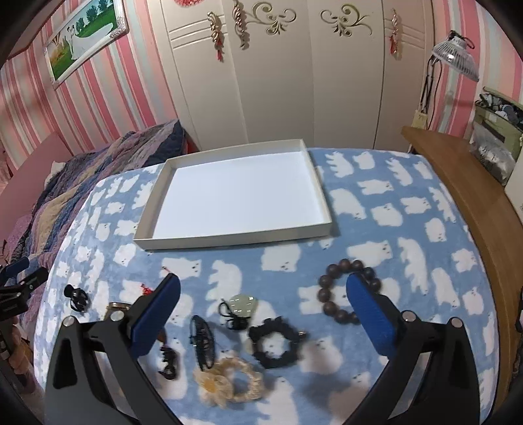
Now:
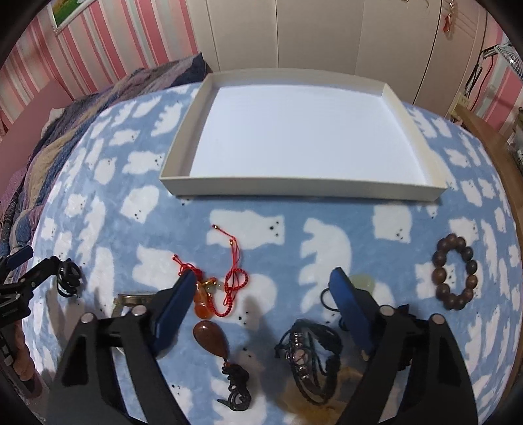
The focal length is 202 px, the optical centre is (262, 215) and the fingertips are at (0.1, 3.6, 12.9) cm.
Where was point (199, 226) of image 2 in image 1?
[156, 267]
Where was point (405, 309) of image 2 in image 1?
[279, 319]
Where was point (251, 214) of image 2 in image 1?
[183, 260]
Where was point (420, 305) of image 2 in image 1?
[301, 319]
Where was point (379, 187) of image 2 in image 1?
[261, 235]
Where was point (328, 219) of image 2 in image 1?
[229, 260]
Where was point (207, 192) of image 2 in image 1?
[160, 247]
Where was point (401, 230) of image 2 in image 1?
[287, 263]
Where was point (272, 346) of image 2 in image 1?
[189, 336]
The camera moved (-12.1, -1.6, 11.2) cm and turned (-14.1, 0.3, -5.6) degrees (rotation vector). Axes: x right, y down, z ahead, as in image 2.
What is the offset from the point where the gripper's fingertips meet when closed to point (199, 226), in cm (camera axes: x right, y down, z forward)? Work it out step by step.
In image 1: (156, 267)
Lens distortion: too large to triangulate
Estimated depth ≈ 19.9 cm
Right of the camera ≈ -6.4 cm
Down from the camera ≈ 1.1 cm
Offset = (right, down, depth) - fingertips = (-6.4, 1.1, 19.9) - (0.1, 3.6, 12.9) = (-6.5, -2.5, 7.0) cm
Between the fingers? no
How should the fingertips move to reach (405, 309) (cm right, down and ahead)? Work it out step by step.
In image 1: (279, 319)
Lens distortion: too large to triangulate
Estimated depth ≈ 13.4 cm
Right of the camera ≈ 13.0 cm
Down from the camera ≈ 8.4 cm
Offset = (right, down, depth) - fingertips = (13.0, 8.4, 13.4) - (0.1, 3.6, 12.9) = (12.9, 4.8, 0.5) cm
Between the fingers? no
